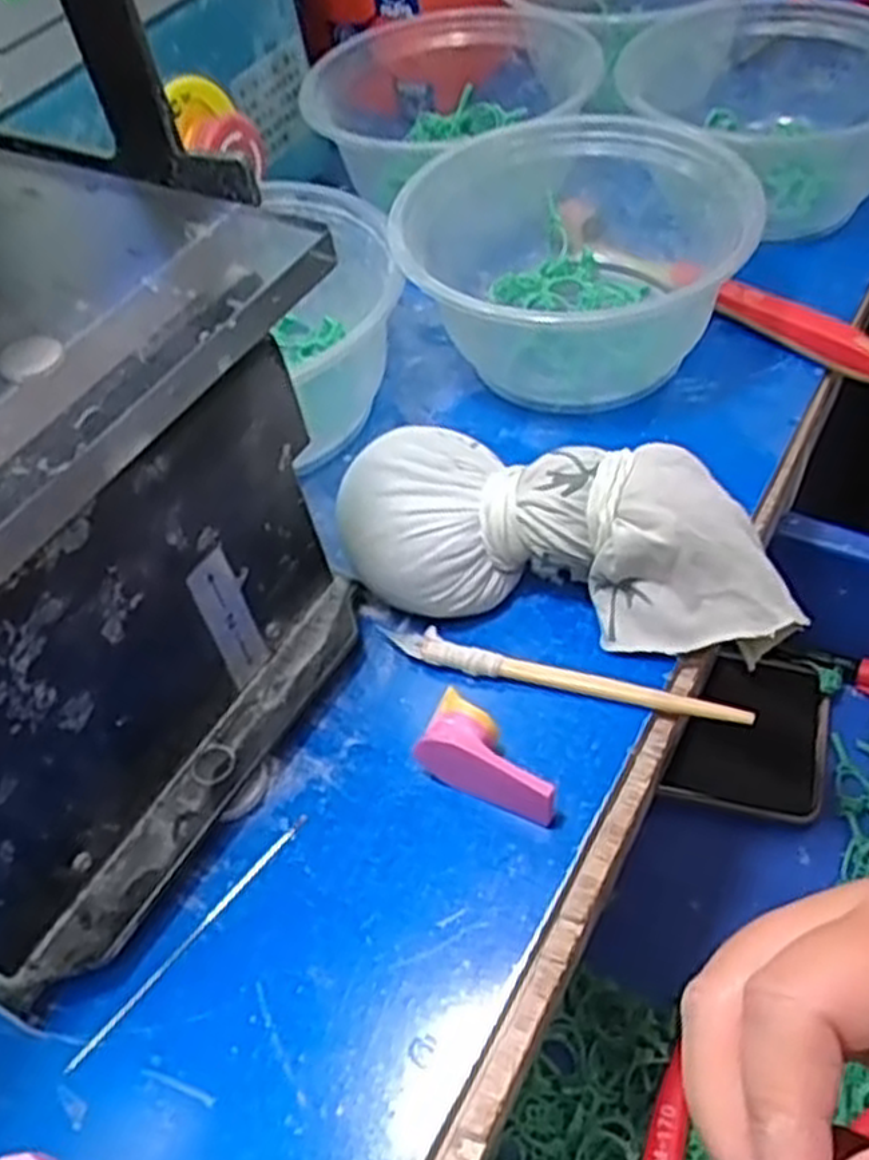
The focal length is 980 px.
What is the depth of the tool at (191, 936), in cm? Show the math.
Edges: (304, 819), (65, 1073)
Physical span across the view ~ 9.6 cm
Span in the image = sqrt((304 - 65)**2 + (1073 - 819)**2) = 349 px
Depth = focal length * physical span / span in the image = 980 * 9.6 / 349 = 27.0 cm
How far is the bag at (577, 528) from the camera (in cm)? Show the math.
Edges: (335, 522), (771, 561)
Physical span across the view ~ 14.0 cm
Span in the image = sqrt((771 - 335)**2 + (561 - 522)**2) = 438 px
Depth = focal length * physical span / span in the image = 980 * 14.0 / 438 = 31.3 cm
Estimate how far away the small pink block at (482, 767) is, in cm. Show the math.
Edges: (428, 722), (555, 814)
Physical span across the view ~ 4.5 cm
Span in the image = sqrt((555 - 428)**2 + (814 - 722)**2) = 157 px
Depth = focal length * physical span / span in the image = 980 * 4.5 / 157 = 28.1 cm
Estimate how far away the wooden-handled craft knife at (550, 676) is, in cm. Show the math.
Edges: (388, 635), (751, 725)
Physical span across the view ~ 11.7 cm
Span in the image = sqrt((751 - 388)**2 + (725 - 635)**2) = 374 px
Depth = focal length * physical span / span in the image = 980 * 11.7 / 374 = 30.7 cm
